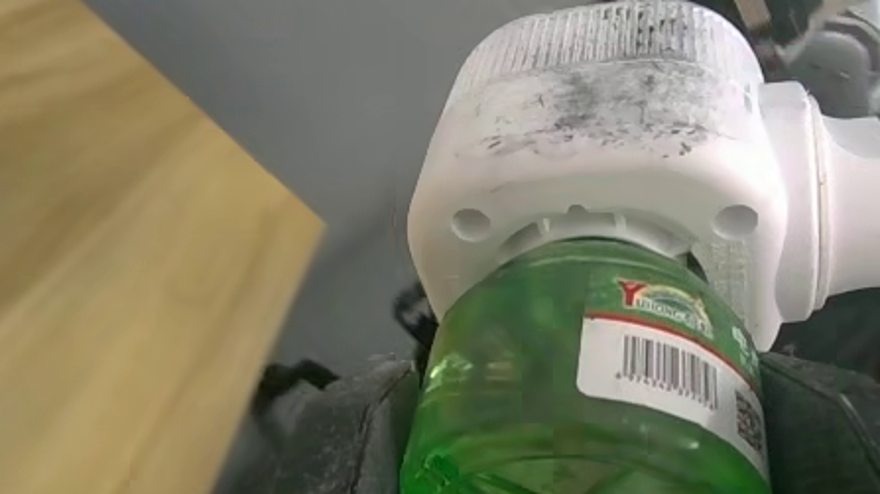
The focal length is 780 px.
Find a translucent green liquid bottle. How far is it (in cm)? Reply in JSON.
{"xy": [585, 465], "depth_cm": 7.7}
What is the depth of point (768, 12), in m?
0.20
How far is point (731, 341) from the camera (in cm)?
8.6
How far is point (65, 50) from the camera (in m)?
0.44
